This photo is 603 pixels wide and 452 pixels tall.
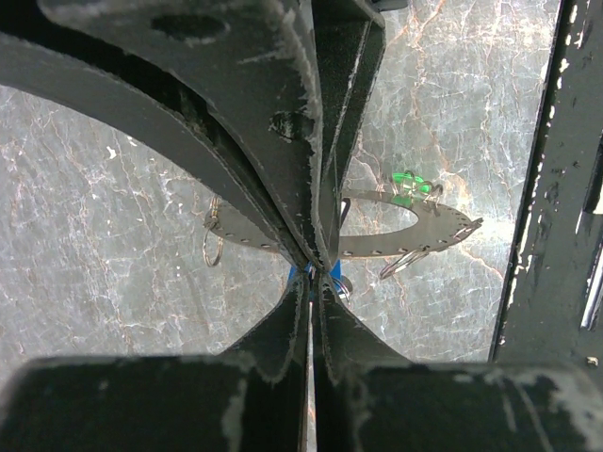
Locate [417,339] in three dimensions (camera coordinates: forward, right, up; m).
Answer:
(0.364, 0.105, -0.103)

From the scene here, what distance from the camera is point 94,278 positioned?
0.405m

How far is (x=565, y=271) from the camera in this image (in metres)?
0.324

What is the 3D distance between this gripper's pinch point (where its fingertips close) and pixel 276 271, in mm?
223

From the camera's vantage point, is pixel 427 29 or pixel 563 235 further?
pixel 563 235

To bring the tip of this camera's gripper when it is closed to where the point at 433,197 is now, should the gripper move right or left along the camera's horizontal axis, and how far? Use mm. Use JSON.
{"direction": "right", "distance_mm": 104}

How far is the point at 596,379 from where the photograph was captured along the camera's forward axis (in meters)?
0.341

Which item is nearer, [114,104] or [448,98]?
[114,104]

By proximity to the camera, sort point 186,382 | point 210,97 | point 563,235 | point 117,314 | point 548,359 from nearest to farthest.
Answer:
point 186,382 < point 210,97 < point 563,235 < point 548,359 < point 117,314

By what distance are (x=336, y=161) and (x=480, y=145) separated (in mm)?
228

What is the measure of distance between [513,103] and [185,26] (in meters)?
0.316

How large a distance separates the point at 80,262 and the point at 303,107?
0.402 metres

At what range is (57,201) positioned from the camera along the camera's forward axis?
0.389 meters

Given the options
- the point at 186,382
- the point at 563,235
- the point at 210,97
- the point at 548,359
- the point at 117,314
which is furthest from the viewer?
the point at 117,314

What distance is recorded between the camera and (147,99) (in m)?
0.065

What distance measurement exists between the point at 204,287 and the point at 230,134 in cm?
32.6

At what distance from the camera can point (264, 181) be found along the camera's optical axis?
0.094 metres

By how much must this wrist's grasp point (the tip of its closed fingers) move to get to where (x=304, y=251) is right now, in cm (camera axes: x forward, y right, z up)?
(-2.4, -0.2, 1.1)

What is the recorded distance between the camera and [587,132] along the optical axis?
29.6cm

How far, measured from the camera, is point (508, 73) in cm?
29.6

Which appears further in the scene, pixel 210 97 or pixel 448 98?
pixel 448 98

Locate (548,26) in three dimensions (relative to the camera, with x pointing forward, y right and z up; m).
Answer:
(0.283, 0.177, 0.143)

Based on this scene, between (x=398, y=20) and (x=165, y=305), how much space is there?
323 mm

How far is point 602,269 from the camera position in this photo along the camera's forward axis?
1.039 feet

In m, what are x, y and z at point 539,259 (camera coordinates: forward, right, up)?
(0.326, 0.196, -0.028)

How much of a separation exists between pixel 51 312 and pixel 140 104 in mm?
438

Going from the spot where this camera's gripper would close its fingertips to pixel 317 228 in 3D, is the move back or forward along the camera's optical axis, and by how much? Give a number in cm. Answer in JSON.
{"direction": "back", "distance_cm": 3.6}
